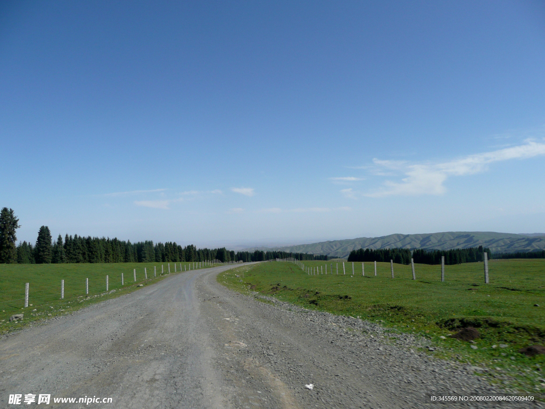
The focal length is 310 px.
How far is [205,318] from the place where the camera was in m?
13.7

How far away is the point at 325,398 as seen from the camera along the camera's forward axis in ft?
18.0

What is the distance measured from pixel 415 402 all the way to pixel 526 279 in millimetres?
25082

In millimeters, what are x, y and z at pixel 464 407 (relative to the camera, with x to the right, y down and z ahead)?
(3153, 3328, 5070)

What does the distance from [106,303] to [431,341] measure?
2003 cm

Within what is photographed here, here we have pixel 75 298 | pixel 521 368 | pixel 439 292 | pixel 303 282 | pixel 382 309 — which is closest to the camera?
pixel 521 368

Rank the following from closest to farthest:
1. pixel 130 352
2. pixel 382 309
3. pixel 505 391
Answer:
pixel 505 391
pixel 130 352
pixel 382 309

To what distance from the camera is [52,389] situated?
19.5 ft

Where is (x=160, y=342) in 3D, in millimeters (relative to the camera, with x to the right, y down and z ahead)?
(-3454, 4242, 9539)

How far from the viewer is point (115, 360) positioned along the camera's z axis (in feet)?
25.4

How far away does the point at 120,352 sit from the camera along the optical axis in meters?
8.46

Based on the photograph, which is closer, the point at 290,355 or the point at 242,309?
the point at 290,355

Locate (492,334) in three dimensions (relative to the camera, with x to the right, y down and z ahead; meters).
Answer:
(6.50, 3.84, 9.14)

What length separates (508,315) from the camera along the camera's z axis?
10.8 meters

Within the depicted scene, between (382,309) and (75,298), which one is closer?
(382,309)

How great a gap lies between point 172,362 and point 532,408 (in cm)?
705

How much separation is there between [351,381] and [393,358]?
2.10 meters

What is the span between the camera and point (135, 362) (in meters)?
7.53

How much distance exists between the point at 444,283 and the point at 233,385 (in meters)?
20.9

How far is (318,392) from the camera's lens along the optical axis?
18.8 ft

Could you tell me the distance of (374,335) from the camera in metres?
10.3

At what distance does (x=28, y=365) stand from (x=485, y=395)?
9963mm

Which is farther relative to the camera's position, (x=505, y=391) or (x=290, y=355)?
(x=290, y=355)
